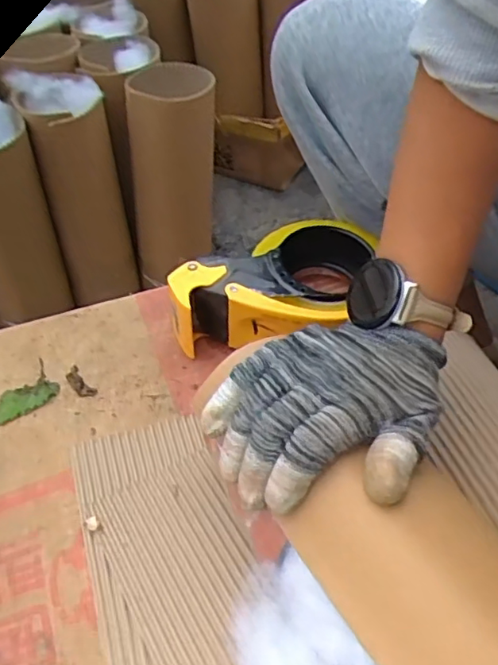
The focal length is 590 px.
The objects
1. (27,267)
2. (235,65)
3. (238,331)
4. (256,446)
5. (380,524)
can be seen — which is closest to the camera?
(380,524)

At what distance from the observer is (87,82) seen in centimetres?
56.1

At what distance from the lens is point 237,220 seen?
853mm

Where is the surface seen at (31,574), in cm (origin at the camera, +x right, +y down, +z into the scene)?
(-13.0, 14.4, 35.3)

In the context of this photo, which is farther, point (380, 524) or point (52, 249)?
point (52, 249)

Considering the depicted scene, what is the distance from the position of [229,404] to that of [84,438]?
138mm

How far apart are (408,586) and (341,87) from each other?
0.299 m

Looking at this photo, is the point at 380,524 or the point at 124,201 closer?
the point at 380,524

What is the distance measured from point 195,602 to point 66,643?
75 millimetres

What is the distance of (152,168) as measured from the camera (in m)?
0.643

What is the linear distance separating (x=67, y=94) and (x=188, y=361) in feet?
1.021

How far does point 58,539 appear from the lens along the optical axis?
0.367 metres

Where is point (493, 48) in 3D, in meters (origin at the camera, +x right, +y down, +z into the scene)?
(0.114, -0.133, 0.276)

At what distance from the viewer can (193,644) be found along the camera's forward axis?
318 millimetres

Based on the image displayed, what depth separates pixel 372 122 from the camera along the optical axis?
1.286 ft

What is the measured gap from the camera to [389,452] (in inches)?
11.17

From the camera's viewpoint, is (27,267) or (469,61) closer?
(469,61)

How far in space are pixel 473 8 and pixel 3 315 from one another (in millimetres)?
584

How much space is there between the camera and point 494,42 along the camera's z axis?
27.5cm

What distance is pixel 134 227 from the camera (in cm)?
69.5

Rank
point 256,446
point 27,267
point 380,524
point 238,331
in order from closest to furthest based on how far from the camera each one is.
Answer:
point 380,524
point 256,446
point 238,331
point 27,267

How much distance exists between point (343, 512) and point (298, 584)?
0.044 m

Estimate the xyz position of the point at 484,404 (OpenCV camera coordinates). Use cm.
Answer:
(16.6, 5.1, 42.0)
